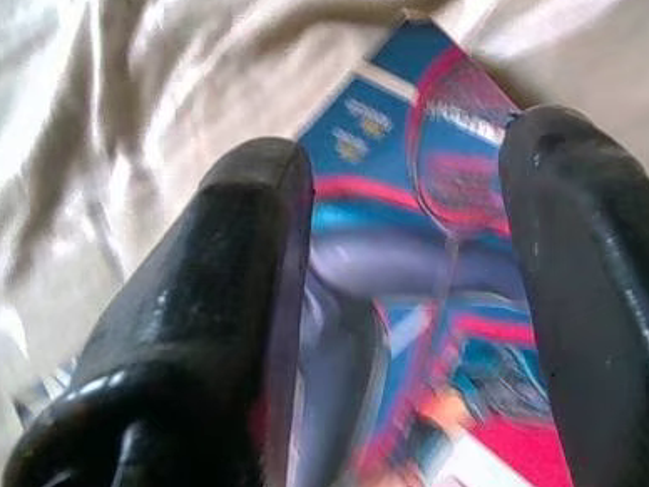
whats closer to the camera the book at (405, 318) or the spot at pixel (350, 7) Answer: The book at (405, 318).
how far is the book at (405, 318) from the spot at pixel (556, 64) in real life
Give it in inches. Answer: 4 inches.
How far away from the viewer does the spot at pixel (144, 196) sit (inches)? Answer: 12 inches.
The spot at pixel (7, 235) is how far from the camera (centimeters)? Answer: 34 centimeters.
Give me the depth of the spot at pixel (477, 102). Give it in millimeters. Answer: 207 millimeters.
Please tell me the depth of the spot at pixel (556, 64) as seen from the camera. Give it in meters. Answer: 0.20 meters.
